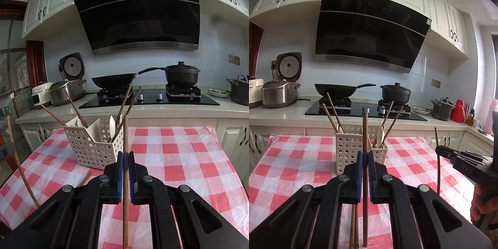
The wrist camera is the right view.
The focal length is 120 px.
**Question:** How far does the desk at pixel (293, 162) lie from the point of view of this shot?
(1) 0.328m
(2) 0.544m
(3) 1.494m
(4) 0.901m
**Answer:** 1

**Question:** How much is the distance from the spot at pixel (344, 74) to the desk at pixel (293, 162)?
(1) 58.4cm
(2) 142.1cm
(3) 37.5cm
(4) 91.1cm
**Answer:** 4

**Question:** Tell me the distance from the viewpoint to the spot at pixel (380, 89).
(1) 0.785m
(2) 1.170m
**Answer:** 2

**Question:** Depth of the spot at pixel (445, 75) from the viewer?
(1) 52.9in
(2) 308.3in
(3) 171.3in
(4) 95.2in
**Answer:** 1

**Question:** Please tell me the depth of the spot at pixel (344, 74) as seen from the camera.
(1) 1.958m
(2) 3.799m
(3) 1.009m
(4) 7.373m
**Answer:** 3

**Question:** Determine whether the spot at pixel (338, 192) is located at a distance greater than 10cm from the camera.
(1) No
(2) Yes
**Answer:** 1

